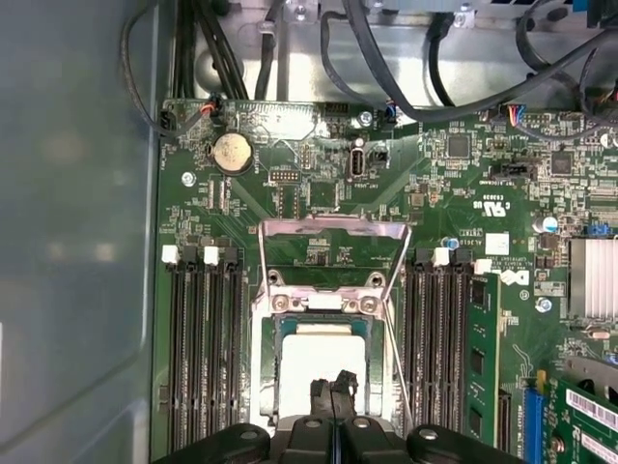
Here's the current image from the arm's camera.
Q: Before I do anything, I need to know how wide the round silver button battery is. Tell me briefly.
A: Something like 2.2 centimetres.
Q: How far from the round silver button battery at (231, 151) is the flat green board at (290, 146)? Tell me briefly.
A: My estimate is 3.2 centimetres.
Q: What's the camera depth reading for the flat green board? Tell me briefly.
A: That's 20.8 centimetres.
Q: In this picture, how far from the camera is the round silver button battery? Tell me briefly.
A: The depth is 20.2 centimetres.
